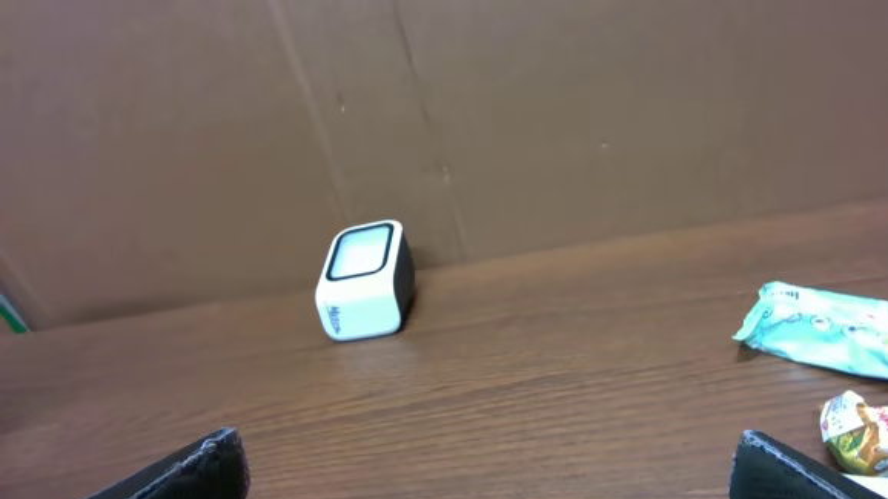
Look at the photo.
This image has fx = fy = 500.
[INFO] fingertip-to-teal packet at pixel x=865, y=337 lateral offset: right by 0.24m
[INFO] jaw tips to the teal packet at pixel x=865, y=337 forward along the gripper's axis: 0.20m
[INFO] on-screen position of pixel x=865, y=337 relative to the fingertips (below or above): above
